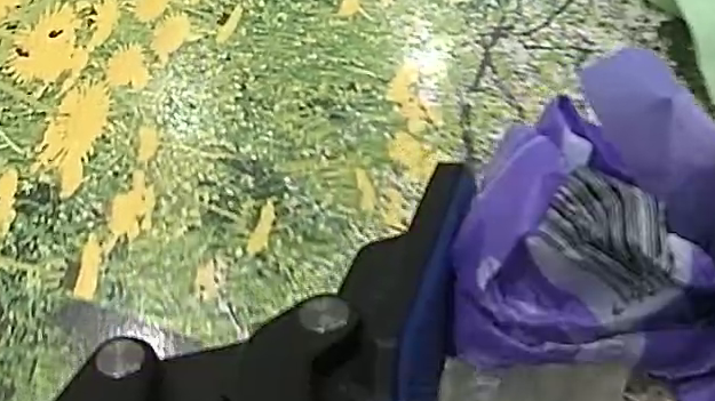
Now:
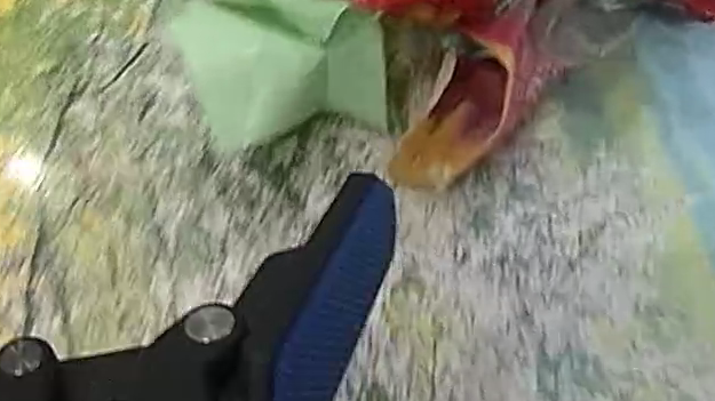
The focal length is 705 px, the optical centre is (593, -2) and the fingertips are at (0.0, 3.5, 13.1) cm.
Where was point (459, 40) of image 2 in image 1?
out of view
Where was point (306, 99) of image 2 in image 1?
out of view
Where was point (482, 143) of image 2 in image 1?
out of view
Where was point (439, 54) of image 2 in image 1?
out of view
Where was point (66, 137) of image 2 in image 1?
[495, 73]
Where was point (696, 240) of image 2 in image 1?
out of view
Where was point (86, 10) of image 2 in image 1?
out of view
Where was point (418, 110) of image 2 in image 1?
out of view
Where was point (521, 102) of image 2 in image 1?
out of view
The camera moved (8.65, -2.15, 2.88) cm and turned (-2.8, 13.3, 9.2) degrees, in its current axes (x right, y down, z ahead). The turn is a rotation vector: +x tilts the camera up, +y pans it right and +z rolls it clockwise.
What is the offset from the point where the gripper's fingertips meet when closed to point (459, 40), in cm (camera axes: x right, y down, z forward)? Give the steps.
In image 1: out of view, so can't triangulate
Depth ≈ 21.0 cm
Right of the camera = (x - centre x) * depth / focal length = (459 - 593) * 21.0 / 705 = -4.0 cm
Down from the camera = (y - centre y) * depth / focal length = (40 - (-2)) * 21.0 / 705 = 1.3 cm
Offset = (right, down, depth) - fingertips = (-4.0, 1.3, 21.0) - (0.0, 3.5, 13.1) = (-4.0, -2.2, 7.9) cm
Is that point where the fingertips would close? no
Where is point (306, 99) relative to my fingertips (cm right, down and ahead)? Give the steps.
In image 1: out of view, so can't triangulate
Depth ≈ 18.5 cm
Right of the camera ≈ -8.1 cm
Down from the camera ≈ 2.9 cm
Offset = (right, down, depth) - fingertips = (-8.1, 2.9, 18.5) - (0.0, 3.5, 13.1) = (-8.1, -0.6, 5.4) cm
Is that point where the fingertips would close? no
